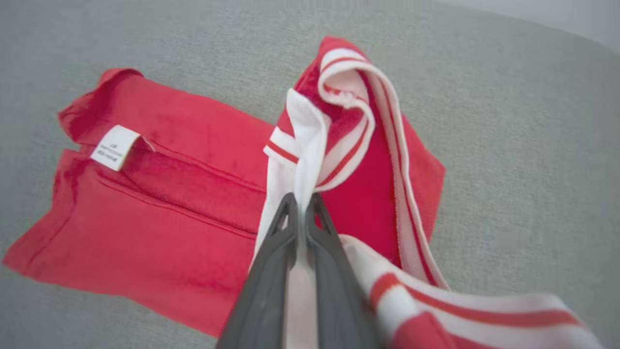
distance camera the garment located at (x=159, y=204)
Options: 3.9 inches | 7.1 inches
7.1 inches
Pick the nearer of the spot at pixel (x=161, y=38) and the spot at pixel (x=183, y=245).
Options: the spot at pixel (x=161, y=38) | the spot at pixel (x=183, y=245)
the spot at pixel (x=183, y=245)
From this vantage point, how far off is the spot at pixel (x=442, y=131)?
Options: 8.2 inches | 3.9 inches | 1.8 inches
8.2 inches
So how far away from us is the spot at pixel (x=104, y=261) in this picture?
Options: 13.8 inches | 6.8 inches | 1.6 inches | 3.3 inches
6.8 inches
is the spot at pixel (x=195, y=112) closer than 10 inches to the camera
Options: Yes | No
Yes
